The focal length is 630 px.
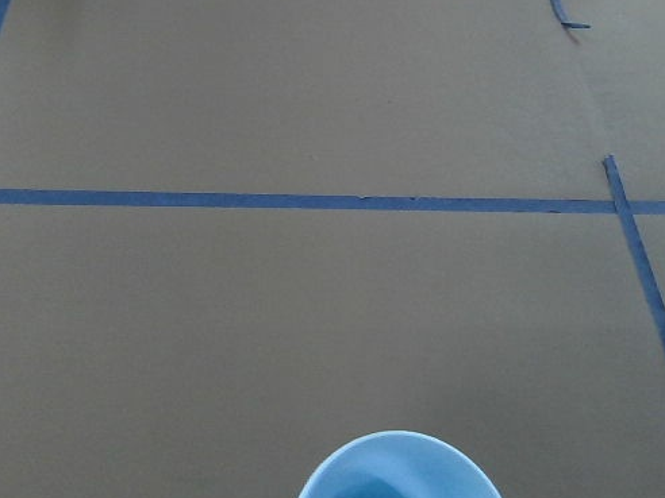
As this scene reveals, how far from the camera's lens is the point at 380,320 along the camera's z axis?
33.8 cm

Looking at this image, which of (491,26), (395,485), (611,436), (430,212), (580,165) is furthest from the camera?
(491,26)

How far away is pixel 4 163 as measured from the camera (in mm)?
369

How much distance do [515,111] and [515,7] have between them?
10.9cm

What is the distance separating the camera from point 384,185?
382 mm

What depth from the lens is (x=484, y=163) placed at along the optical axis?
0.397 metres

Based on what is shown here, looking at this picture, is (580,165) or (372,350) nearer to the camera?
(372,350)

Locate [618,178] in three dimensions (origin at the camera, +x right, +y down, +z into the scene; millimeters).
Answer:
(186, -46, 400)

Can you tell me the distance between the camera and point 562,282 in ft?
1.176

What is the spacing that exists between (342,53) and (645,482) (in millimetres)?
320

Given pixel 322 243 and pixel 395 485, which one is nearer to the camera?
pixel 395 485

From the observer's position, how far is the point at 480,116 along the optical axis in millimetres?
416

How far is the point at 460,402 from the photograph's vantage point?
1.046 ft

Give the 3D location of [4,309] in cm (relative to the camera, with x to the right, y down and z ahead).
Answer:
(-16.4, 3.0, 32.6)

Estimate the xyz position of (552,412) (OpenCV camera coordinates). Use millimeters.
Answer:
(113, 84, 320)

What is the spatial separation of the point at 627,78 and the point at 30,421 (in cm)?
43.6

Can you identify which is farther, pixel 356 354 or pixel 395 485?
pixel 356 354

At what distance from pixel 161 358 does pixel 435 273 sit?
0.153 meters

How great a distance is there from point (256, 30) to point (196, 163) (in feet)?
0.399

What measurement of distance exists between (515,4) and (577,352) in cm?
28.4

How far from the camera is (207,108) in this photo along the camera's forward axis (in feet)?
1.314

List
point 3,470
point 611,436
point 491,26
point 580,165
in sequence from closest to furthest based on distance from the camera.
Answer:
point 3,470, point 611,436, point 580,165, point 491,26

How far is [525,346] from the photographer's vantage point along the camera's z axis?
33.7 cm
